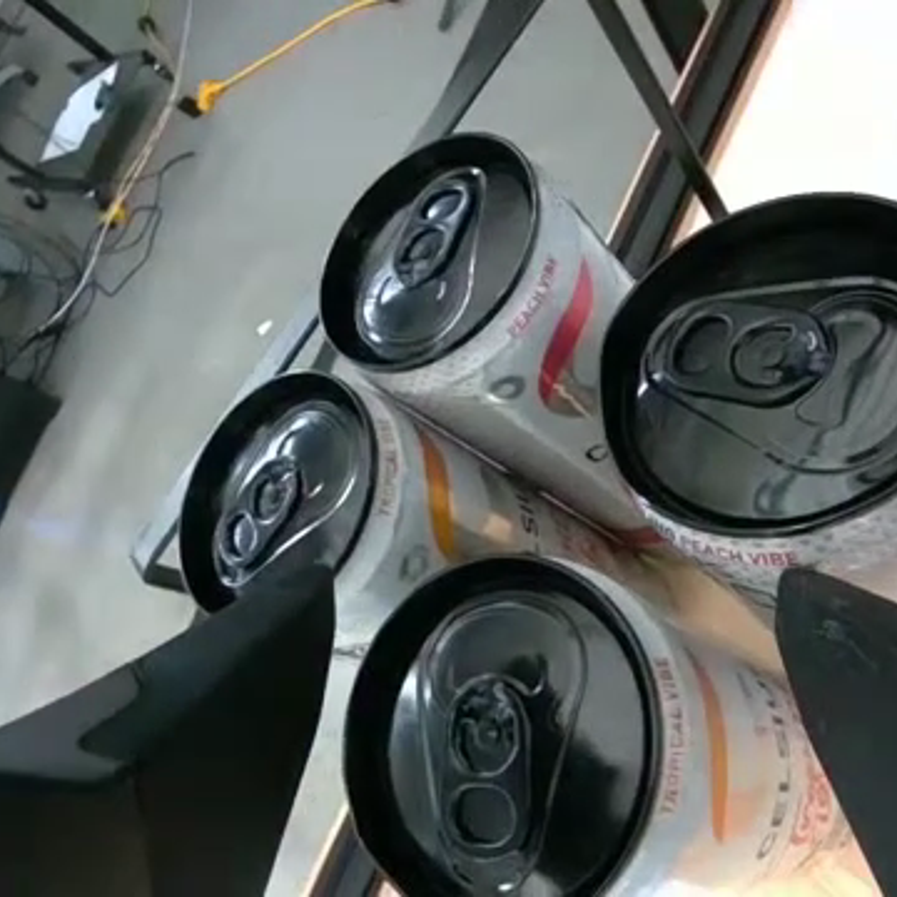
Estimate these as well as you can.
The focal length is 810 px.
What is the vertical displacement of the orange-lettered can @ (x=499, y=726) from the gripper axis in the gripper's frame? Report lengths in centimetres. Leave out the unit. Use signs: + is up.
-2.2
Lateral offset, tool tip to the orange-lettered can @ (x=499, y=726)? Report lengths in centimetres. Leave out the unit. Positive means right.
-0.7
